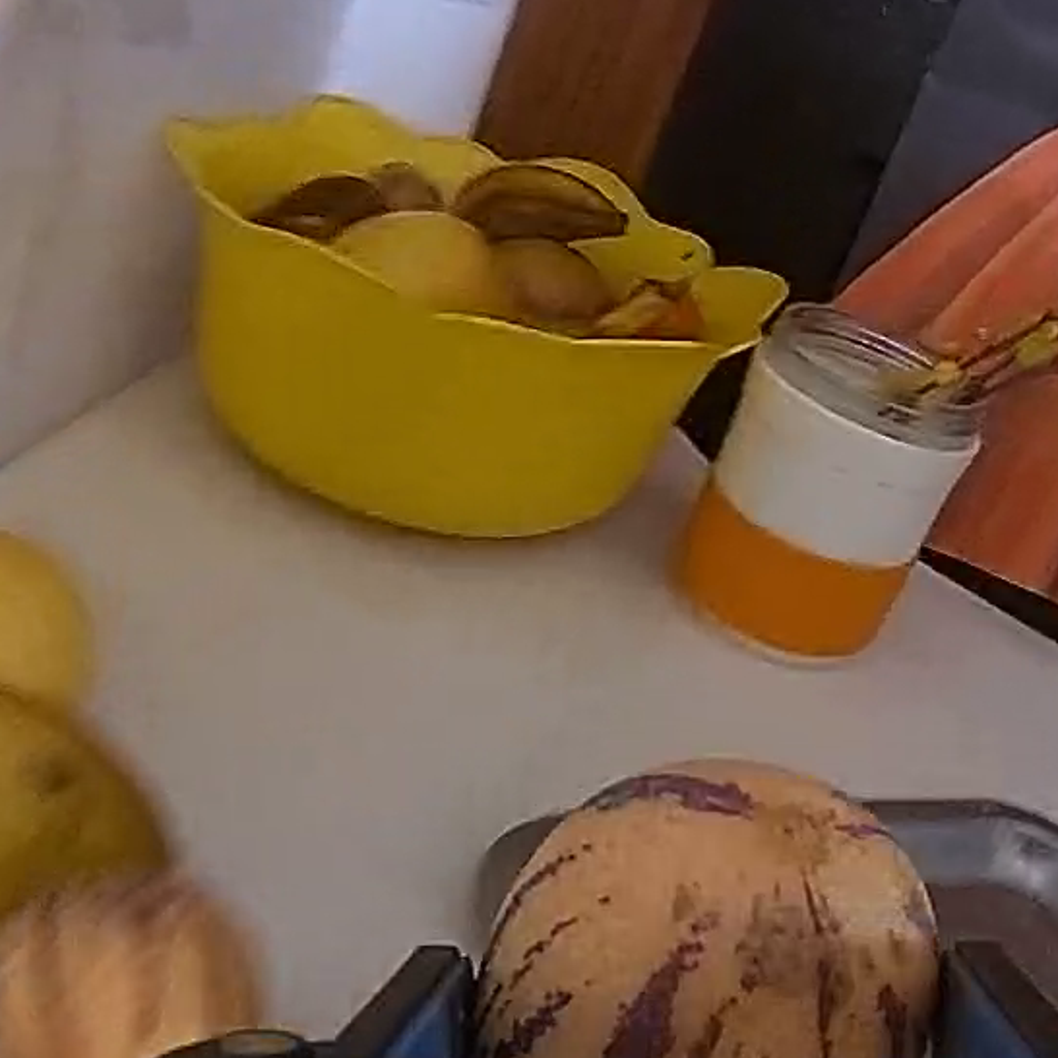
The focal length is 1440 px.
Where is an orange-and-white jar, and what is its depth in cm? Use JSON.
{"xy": [820, 510], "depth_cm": 45.1}
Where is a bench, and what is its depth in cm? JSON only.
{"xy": [404, 684], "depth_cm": 38.7}
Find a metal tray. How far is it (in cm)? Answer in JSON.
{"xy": [1053, 869], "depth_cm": 40.5}
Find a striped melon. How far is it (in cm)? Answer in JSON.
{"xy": [704, 995], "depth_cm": 12.9}
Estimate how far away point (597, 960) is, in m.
0.131
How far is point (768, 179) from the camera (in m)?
0.752
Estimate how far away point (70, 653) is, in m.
0.283
